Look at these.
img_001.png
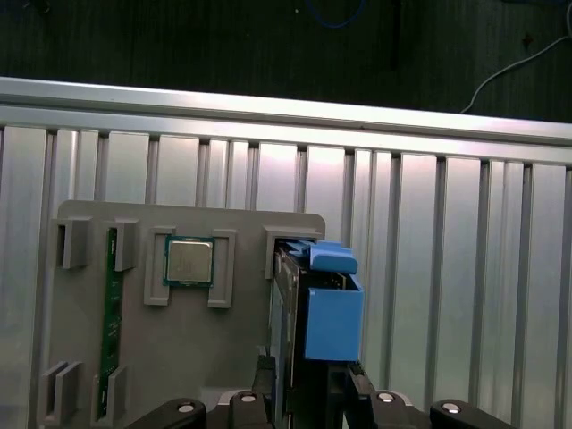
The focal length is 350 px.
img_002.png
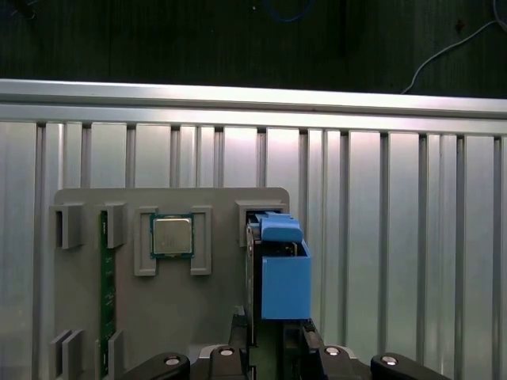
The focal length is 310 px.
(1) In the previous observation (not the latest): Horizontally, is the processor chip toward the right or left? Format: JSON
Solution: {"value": "left"}
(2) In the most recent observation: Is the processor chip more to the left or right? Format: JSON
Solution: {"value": "left"}
